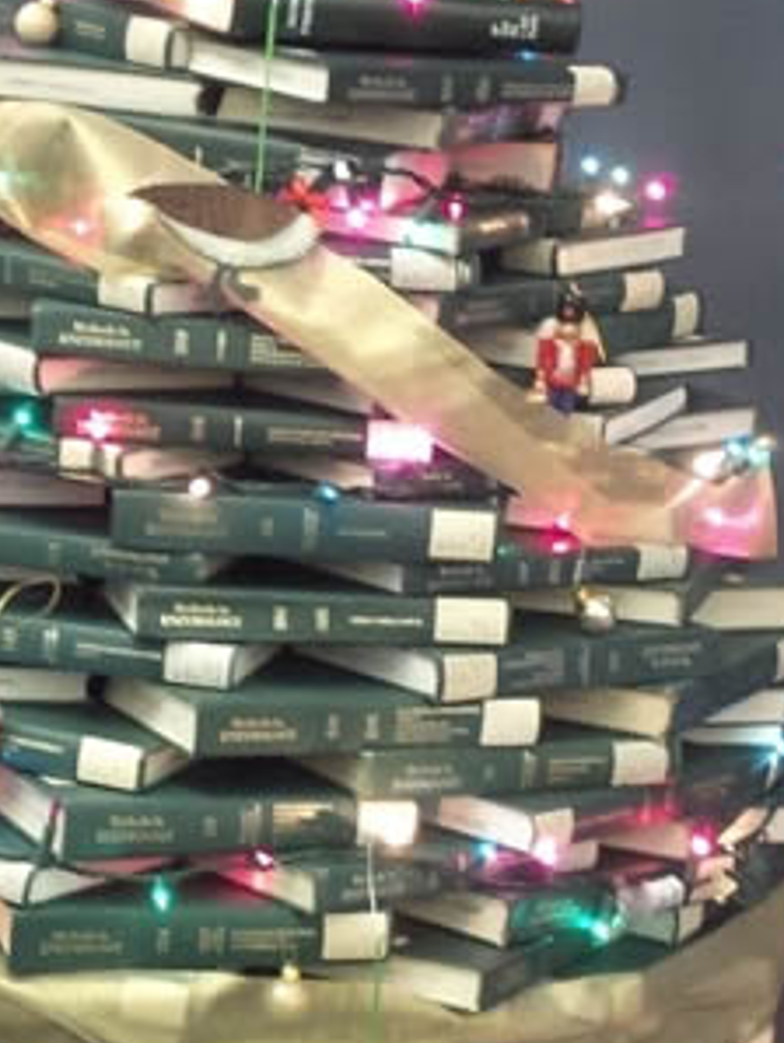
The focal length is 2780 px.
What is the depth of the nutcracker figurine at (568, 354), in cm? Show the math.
Edges: (581, 298), (546, 404)
Physical span ≈ 7.8 cm
Span in pixels = √((581 − 546)² + (404 − 298)²) = 112 px
Distance = focal length × physical span / span in pixels = 2780 × 7.8 / 112 = 193.6 cm
